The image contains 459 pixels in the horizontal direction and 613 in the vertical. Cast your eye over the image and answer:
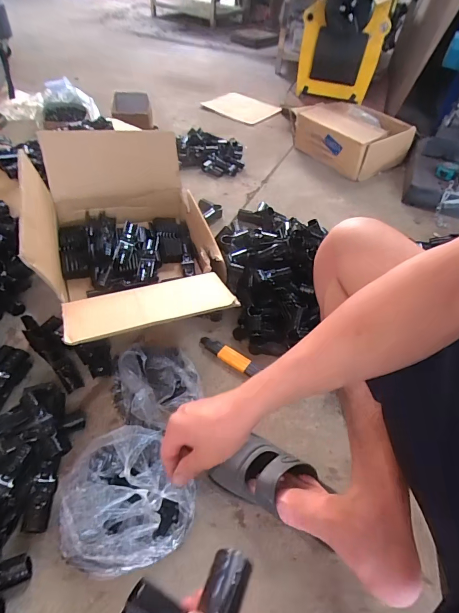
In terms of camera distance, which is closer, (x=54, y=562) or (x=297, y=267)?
(x=54, y=562)

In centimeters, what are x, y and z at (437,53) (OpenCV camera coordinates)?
(81.5, -99.2, 141.8)

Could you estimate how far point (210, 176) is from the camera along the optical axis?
1.289m

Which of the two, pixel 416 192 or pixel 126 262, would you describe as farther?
pixel 416 192

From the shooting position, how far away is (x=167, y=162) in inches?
37.49

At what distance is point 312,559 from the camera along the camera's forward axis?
551mm

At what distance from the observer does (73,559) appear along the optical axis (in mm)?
512

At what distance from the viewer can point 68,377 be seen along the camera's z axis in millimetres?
714

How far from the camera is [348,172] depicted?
4.262ft

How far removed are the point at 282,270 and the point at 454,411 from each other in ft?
1.355

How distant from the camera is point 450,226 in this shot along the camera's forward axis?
3.646 ft

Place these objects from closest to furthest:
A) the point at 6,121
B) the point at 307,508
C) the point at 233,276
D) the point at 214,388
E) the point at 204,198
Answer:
the point at 307,508 < the point at 214,388 < the point at 233,276 < the point at 204,198 < the point at 6,121

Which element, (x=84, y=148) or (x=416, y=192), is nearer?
(x=84, y=148)

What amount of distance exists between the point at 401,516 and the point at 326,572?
18.2 cm

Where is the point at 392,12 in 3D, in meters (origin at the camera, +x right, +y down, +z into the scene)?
(0.692, -1.246, 1.534)

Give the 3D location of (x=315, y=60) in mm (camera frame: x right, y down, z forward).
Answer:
(412, -1179, 1733)

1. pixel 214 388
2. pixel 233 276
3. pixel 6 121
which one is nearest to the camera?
pixel 214 388

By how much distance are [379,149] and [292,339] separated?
872 mm

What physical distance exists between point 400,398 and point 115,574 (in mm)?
493

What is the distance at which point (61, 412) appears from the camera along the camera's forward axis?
68.5 centimetres

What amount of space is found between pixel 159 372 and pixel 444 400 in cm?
49.3

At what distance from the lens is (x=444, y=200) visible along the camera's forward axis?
112.5 cm

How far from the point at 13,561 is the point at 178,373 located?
361 millimetres
